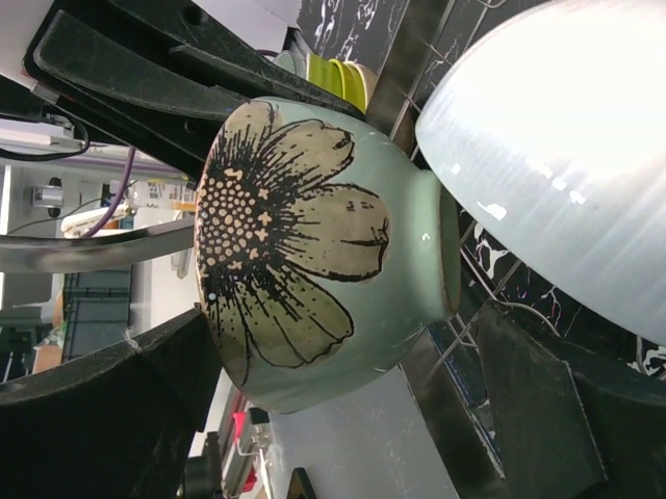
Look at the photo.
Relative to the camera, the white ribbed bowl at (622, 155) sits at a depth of 9.2 centimeters.
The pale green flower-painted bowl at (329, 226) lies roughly 3.5 centimeters from the fingertips.
